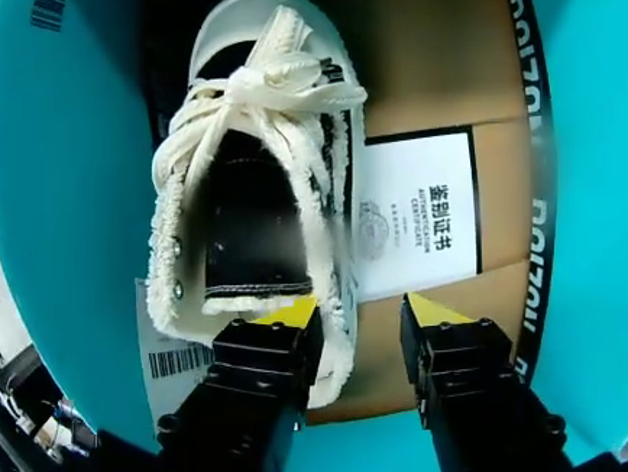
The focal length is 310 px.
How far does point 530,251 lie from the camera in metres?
0.200

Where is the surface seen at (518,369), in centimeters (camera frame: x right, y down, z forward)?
(18.8, 14.1, 22.8)

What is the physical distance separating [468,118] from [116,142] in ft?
0.715

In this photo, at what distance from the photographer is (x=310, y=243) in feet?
0.382

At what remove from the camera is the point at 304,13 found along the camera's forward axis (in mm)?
119

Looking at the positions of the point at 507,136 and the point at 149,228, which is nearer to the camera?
the point at 149,228

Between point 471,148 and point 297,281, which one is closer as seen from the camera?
point 297,281

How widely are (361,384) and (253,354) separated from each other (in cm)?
19.8

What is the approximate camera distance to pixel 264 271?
4.99 inches

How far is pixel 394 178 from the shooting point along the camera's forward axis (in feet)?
0.645

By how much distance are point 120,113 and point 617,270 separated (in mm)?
296

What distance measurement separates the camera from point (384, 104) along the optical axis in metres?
0.182

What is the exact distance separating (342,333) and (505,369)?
0.271ft

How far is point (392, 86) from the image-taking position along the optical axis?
0.177 meters

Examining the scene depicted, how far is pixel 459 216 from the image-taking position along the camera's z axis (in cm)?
19.9

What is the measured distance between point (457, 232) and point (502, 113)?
93 millimetres

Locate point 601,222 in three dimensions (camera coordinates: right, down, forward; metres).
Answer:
(0.166, 0.000, 0.120)

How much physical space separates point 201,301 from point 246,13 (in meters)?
0.137

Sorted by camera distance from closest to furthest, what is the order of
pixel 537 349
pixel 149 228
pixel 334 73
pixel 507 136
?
pixel 334 73, pixel 149 228, pixel 507 136, pixel 537 349

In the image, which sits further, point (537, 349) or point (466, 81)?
point (537, 349)

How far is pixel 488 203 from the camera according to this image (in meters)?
0.194

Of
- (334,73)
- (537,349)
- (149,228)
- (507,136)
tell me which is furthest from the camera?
(537,349)

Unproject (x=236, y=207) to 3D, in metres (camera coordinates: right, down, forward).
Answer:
(-0.035, -0.012, 0.134)
